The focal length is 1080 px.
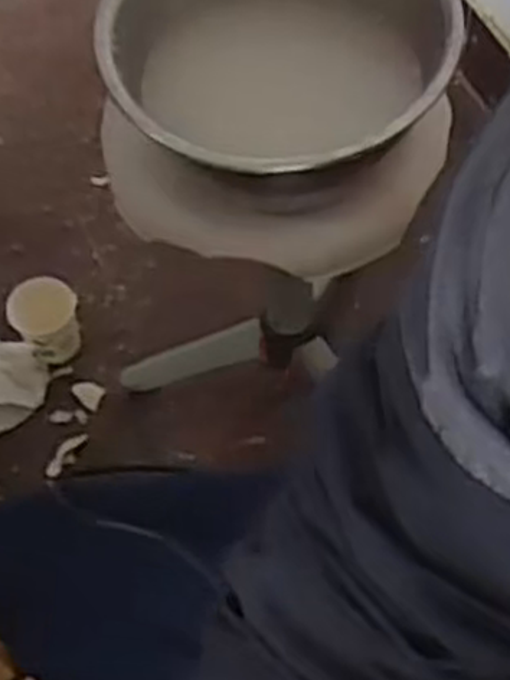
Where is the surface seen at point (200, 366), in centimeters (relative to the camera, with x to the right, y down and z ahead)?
(-5.7, 2.9, 115.6)

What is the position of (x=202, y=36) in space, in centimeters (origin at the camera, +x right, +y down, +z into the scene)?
(-4.0, -23.5, 84.7)

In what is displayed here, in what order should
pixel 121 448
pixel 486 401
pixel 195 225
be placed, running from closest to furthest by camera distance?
pixel 486 401 → pixel 195 225 → pixel 121 448

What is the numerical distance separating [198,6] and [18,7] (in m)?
0.678

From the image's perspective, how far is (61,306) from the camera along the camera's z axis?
1163mm

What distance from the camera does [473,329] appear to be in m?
0.271

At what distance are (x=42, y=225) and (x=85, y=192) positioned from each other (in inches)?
2.65

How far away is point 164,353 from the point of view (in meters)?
1.164

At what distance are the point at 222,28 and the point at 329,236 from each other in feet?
0.624

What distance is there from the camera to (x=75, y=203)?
1301mm

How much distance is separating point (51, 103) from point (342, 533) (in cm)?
117.4

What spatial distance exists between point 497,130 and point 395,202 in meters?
0.537

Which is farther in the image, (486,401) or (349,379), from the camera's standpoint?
(349,379)

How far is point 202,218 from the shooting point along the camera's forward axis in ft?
2.580

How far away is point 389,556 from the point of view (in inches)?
12.04

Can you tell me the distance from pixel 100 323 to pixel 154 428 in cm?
13.5

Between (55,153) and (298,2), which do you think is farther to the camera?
(55,153)

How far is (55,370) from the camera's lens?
119.1cm

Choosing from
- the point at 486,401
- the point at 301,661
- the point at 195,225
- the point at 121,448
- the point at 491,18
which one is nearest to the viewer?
the point at 486,401

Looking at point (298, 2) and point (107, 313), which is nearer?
point (298, 2)

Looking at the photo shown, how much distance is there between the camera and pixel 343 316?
1.209 metres

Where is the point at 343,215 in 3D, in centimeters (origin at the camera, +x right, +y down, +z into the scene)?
(6.6, -9.2, 79.8)

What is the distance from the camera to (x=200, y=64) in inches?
33.85
